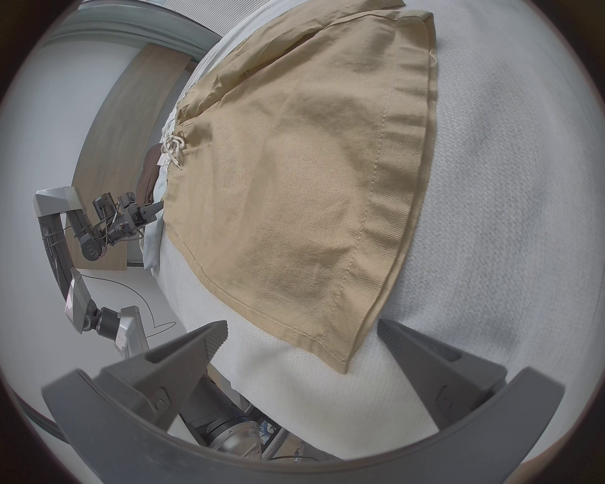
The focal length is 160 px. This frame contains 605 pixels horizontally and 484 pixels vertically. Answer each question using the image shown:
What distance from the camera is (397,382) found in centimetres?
5.9

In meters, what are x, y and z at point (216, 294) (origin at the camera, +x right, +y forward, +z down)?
(-0.087, 0.152, 0.052)

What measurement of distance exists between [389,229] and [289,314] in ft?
0.252

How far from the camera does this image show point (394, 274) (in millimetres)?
66

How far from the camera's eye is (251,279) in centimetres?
12.1

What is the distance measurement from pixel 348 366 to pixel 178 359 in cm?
8.2

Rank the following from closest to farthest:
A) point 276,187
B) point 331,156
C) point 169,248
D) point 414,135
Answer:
point 414,135
point 331,156
point 276,187
point 169,248

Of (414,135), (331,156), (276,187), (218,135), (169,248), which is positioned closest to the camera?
(414,135)

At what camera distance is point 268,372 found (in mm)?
110

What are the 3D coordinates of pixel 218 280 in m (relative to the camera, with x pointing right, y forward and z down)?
(-0.083, 0.150, 0.037)

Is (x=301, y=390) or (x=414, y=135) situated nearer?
(x=414, y=135)

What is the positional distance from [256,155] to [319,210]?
0.087m

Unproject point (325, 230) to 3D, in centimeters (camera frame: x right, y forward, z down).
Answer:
(1.3, 8.8, -0.7)

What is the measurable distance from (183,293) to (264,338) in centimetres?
19.9

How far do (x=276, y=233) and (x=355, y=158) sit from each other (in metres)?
0.067

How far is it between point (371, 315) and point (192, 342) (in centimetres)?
8.1

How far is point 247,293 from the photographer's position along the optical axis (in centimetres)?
12.4

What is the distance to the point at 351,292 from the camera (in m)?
0.078

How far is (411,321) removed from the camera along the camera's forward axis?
0.197ft

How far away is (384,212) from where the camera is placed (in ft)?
0.228

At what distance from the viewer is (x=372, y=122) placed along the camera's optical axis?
0.236 ft

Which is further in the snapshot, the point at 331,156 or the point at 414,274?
the point at 331,156

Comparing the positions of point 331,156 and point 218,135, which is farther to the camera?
point 218,135
